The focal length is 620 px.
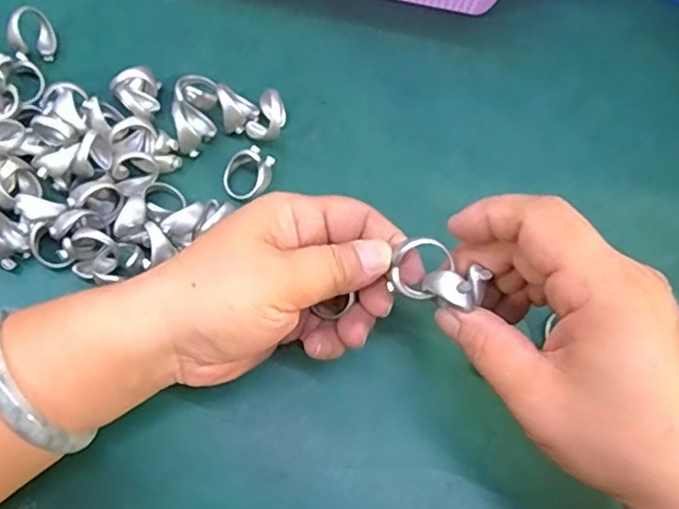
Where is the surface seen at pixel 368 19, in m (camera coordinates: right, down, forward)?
(0.016, -0.141, 0.381)

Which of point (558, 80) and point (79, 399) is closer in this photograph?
point (79, 399)

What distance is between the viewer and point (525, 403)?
21.9 cm

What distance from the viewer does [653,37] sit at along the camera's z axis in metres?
0.385

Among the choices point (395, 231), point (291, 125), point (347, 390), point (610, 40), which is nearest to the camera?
point (395, 231)

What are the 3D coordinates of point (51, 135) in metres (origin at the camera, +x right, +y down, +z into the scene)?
(-0.154, -0.063, 0.320)

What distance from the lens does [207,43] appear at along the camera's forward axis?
36.5 cm

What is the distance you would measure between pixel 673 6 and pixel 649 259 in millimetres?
166

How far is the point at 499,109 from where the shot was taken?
14.18 inches

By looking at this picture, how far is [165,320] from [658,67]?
0.320 metres

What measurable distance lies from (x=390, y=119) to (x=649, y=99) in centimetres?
14.9

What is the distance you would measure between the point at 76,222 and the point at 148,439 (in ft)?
0.366

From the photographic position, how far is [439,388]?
29.9 centimetres

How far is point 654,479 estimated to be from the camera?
199 millimetres

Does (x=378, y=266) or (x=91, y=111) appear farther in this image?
(x=91, y=111)

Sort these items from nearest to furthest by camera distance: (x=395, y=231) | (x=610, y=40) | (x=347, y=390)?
(x=395, y=231) → (x=347, y=390) → (x=610, y=40)

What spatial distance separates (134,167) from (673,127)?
300 millimetres

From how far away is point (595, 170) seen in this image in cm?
35.0

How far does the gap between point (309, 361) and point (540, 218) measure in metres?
0.133

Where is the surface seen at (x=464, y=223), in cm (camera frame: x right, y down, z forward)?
(4.7, -1.2, 24.3)

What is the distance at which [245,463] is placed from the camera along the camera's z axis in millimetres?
281

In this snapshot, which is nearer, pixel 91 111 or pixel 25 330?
pixel 25 330

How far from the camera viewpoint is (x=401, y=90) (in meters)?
0.361
